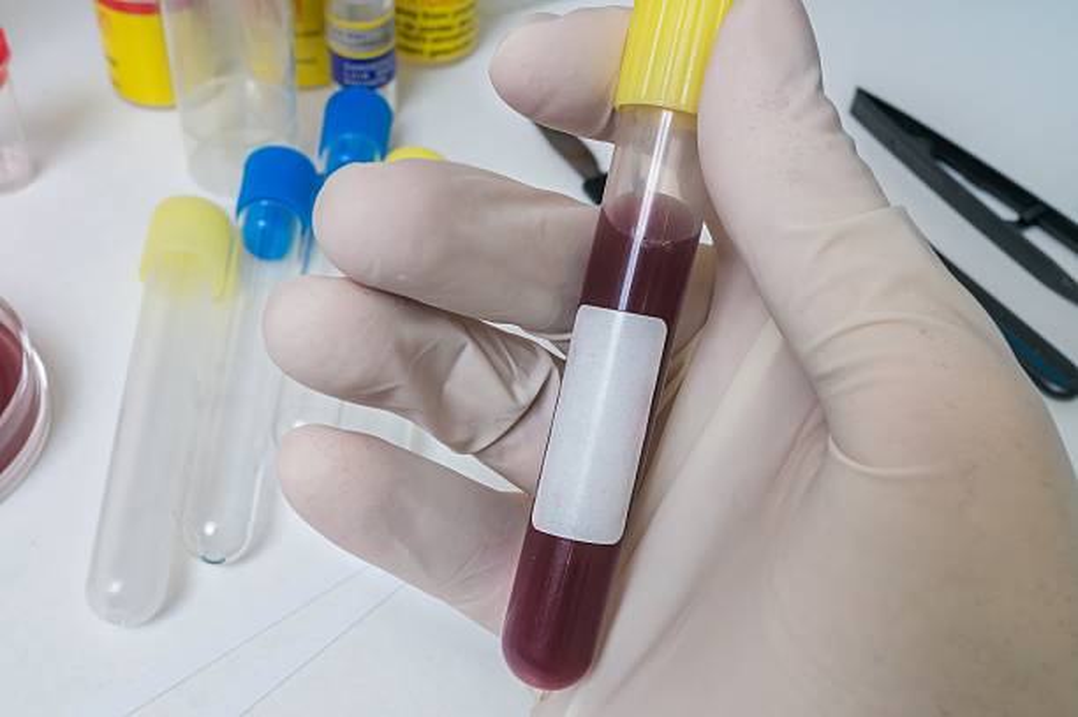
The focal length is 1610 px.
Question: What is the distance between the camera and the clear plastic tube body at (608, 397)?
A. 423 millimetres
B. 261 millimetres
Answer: B.

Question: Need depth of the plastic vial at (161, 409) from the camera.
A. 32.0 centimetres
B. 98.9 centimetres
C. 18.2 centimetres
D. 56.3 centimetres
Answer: A.

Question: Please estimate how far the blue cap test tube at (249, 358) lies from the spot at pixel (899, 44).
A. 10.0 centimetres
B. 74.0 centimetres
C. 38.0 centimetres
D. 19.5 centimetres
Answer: D.

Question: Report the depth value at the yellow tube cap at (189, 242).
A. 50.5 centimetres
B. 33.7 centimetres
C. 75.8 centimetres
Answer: B.

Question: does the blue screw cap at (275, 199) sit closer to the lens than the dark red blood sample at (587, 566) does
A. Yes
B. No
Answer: B.

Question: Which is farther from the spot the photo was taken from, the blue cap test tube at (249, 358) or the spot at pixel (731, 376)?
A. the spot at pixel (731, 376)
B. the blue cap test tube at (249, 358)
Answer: B.

